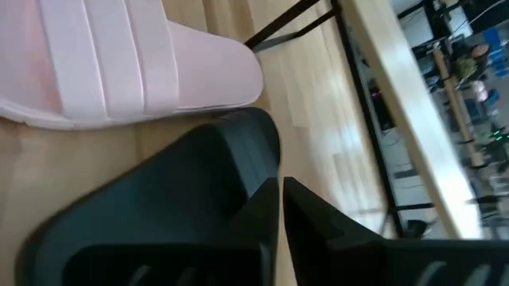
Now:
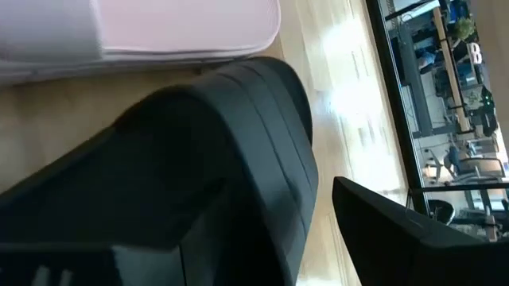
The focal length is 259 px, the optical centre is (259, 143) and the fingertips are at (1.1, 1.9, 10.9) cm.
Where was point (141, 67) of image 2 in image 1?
[185, 115]
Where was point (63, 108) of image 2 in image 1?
[150, 134]
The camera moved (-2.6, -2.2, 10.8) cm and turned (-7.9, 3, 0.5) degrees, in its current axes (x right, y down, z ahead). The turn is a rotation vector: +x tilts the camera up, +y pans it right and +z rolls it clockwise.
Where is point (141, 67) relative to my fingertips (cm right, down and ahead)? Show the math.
Same point in image 1: (185, 115)
Lens distortion: small
With the camera's turn undone = (185, 115) rotated by (7.9, -3, -0.5) degrees = (168, 78)
Shift in x = 168 - 141 = 27 px
Pixels from centre = 168 - 259 = -91 px
Depth = (focal length × move right - pixels from centre × move ahead) / shift = (259 × (-2.6) - (-91) × 10.8) / 27 = (-673.4 - (-982.8)) / 27 = 309.4 / 27 = 11.5 cm
Right of the camera = (x - centre x) × depth / focal length = (141 - 259) × 11.5 / 259 = -5.2 cm
Down from the camera = (y - centre y) × depth / focal length = (67 - 143) × 11.5 / 259 = -3.4 cm
Offset = (right, down, depth) - fingertips = (-5.2, -3.4, 11.5) - (1.1, 1.9, 10.9) = (-6.3, -5.3, 0.6) cm
Between the fingers? no
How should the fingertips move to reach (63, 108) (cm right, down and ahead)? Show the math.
Same point in image 1: (150, 134)
Lens distortion: small
With the camera's turn undone = (150, 134) rotated by (7.9, -3, -0.5) degrees = (132, 98)
Shift in x = 132 - 63 = 69 px
Pixels from centre = 132 - 259 = -127 px
Depth = (focal length × move right - pixels from centre × move ahead) / shift = (259 × (-2.6) - (-127) × 10.8) / 69 = (-673.4 - (-1371.6)) / 69 = 698.2 / 69 = 10.1 cm
Right of the camera ≈ -7.8 cm
Down from the camera ≈ -1.4 cm
Offset = (right, down, depth) - fingertips = (-7.8, -1.4, 10.1) - (1.1, 1.9, 10.9) = (-8.9, -3.3, -0.8) cm
Between the fingers? no
